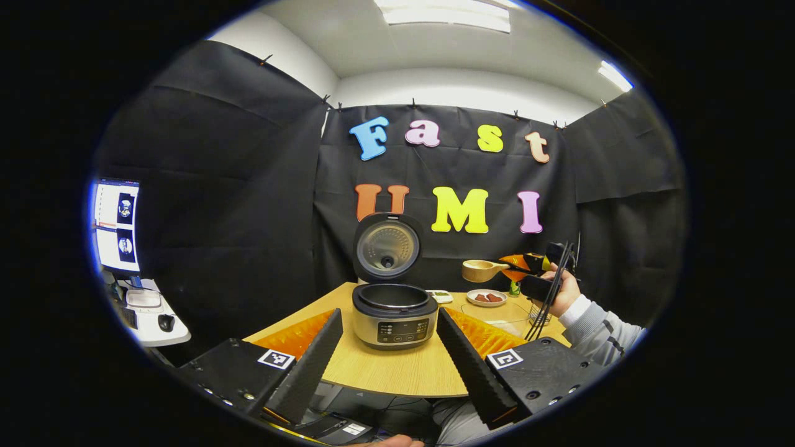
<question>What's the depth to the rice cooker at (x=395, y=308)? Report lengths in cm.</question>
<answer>Close to 41.6 cm.</answer>
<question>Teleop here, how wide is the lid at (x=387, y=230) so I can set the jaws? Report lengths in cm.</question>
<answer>Around 20.0 cm across.</answer>
